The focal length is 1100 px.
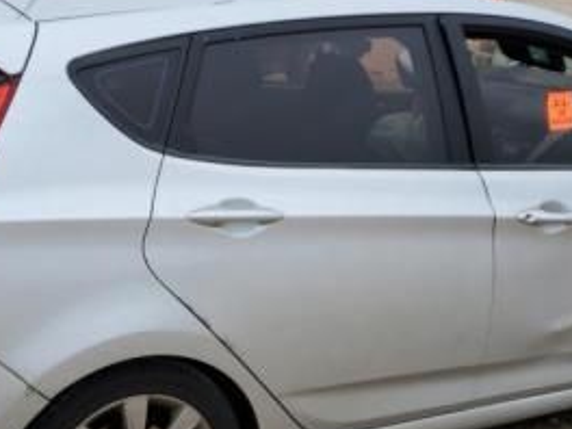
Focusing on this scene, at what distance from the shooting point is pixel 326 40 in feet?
10.5

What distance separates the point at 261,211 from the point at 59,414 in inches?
28.3

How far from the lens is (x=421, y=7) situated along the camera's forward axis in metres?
3.39

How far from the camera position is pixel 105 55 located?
2821 mm

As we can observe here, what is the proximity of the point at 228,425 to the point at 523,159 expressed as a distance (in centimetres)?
127

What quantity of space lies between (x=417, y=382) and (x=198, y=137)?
103 centimetres

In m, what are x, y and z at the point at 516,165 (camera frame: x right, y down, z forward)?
(0.71, -0.15, 3.40)

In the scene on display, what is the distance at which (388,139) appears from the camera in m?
3.22

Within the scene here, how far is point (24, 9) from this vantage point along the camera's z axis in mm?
3005

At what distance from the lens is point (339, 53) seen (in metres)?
3.22

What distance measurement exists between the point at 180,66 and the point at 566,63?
1434mm

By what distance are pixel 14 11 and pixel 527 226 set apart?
5.28 feet

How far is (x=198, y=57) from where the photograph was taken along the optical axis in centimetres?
295

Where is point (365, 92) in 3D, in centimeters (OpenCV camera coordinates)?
(23, -36, 323)

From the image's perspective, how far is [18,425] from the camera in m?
2.63

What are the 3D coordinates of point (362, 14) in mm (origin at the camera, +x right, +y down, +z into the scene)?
(227, -587, 3272)

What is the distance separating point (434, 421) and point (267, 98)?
114 cm

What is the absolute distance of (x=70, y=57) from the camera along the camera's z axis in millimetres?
2783
